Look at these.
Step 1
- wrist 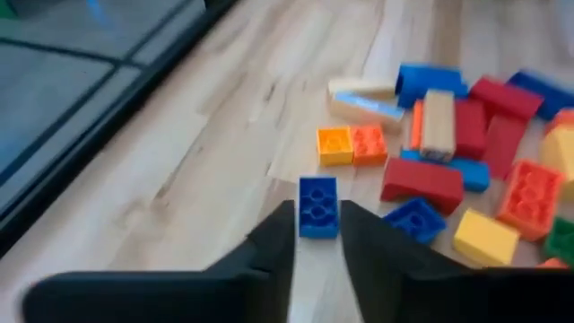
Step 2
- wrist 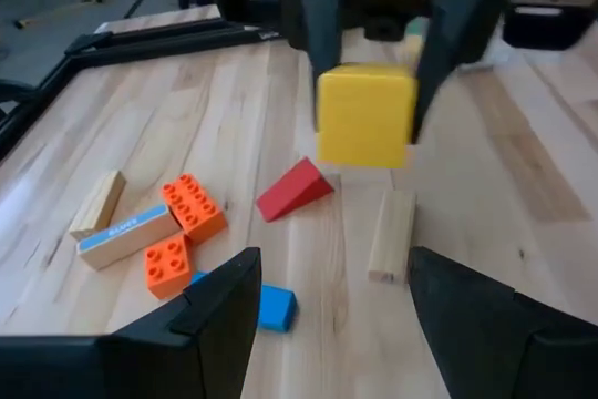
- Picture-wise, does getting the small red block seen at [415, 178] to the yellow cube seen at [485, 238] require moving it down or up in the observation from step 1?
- Down.
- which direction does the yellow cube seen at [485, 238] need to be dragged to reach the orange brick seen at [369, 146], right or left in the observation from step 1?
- Left.
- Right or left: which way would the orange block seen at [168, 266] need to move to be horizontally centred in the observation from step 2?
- Right.
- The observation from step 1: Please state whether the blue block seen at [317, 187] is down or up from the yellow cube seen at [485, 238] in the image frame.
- Up.
